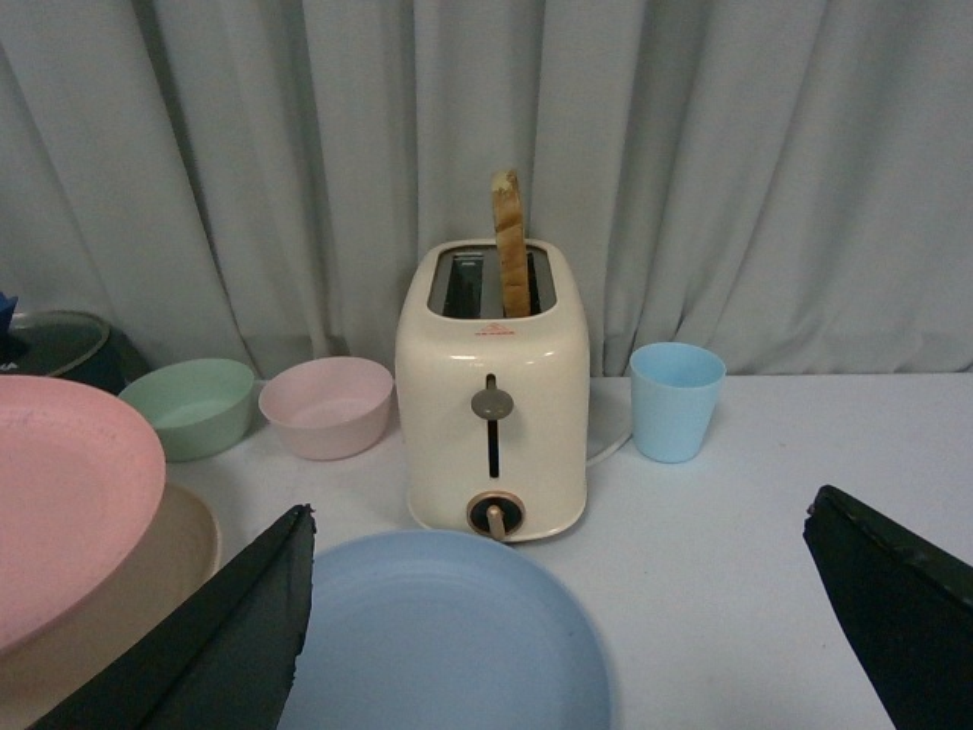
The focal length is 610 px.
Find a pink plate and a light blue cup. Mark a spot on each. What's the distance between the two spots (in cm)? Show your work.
Pink plate: at (61, 487), depth ≈ 36.3 cm
Light blue cup: at (677, 399), depth ≈ 46.7 cm
Gap in the image plane ≈ 40.7 cm
Depth gap = 46.7 − 36.3 = 10.4 cm
Straight-line distance = √(gap in the image plane² + depth gap²) = √(40.7² + 10.4²) = 42.0 cm
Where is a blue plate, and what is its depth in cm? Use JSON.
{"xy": [443, 641], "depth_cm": 36.3}
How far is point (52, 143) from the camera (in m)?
0.48
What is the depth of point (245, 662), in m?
0.08
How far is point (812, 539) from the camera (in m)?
0.10
